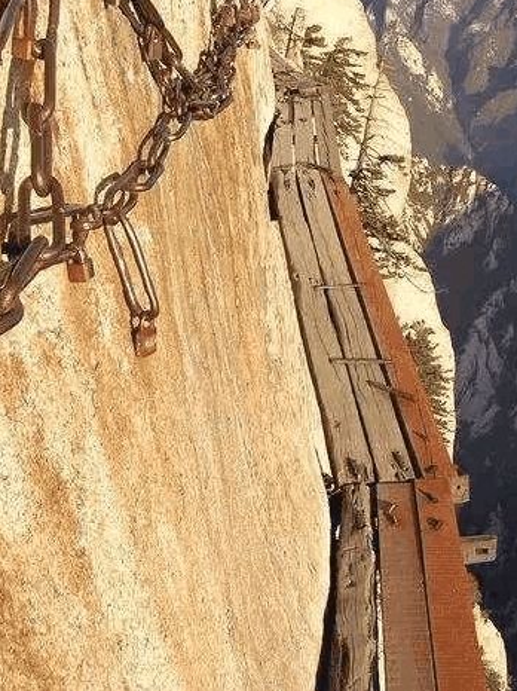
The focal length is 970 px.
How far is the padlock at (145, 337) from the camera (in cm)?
462.5
